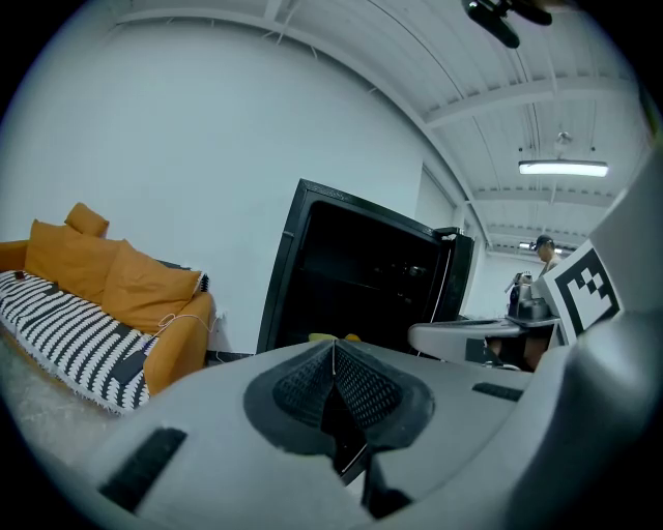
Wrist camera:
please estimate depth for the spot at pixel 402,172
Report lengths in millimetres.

1386

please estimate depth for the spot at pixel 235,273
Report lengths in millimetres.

868

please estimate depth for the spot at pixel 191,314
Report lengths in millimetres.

524

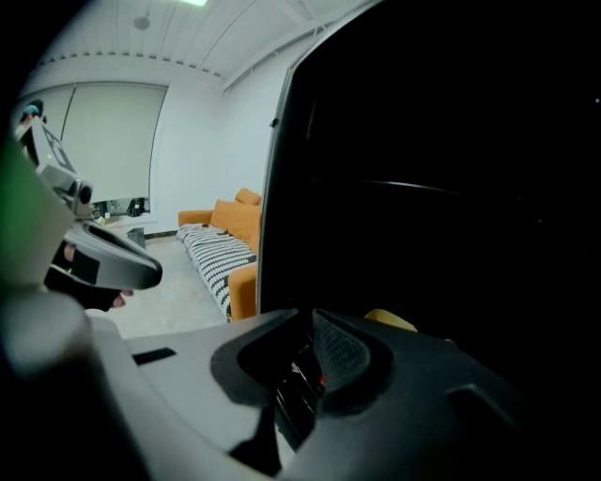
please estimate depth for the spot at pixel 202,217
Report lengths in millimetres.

1574

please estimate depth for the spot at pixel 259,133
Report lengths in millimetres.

1299

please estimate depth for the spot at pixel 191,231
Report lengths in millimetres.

1272

